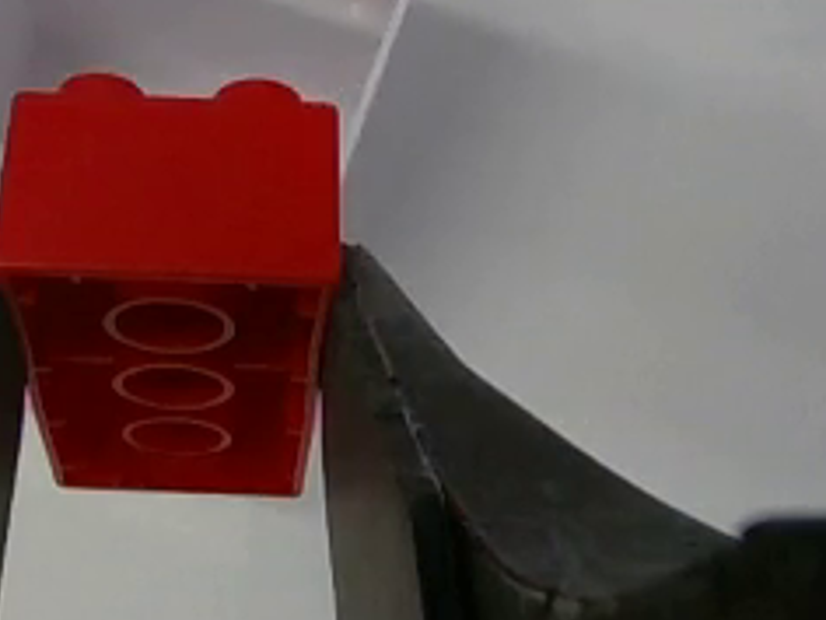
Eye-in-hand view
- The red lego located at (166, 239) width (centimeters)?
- 2.9 centimetres
